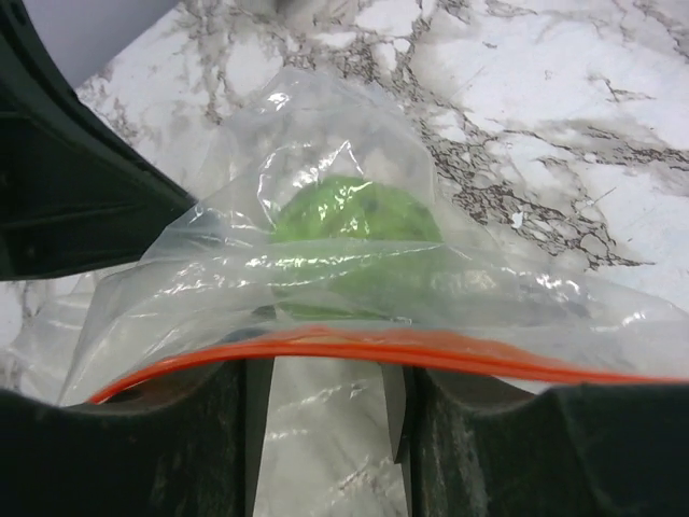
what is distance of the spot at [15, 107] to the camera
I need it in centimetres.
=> 14.0 centimetres.
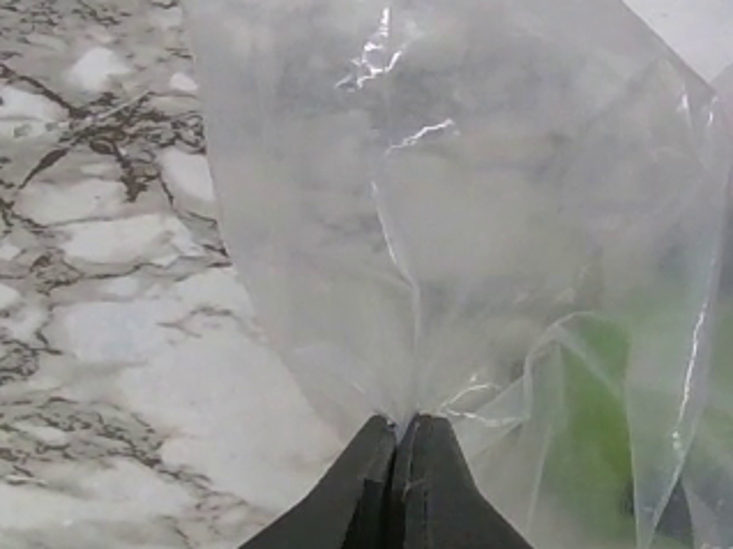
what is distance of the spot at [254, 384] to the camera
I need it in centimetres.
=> 24.8 centimetres.
